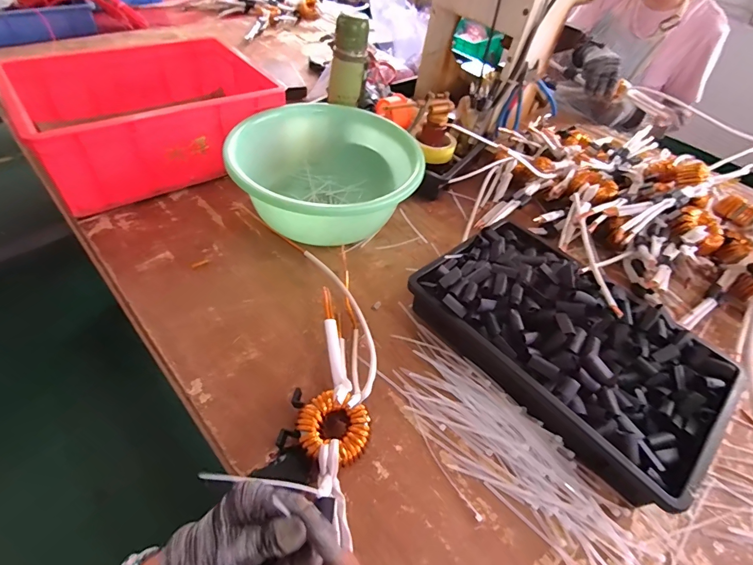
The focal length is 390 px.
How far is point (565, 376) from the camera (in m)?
0.476
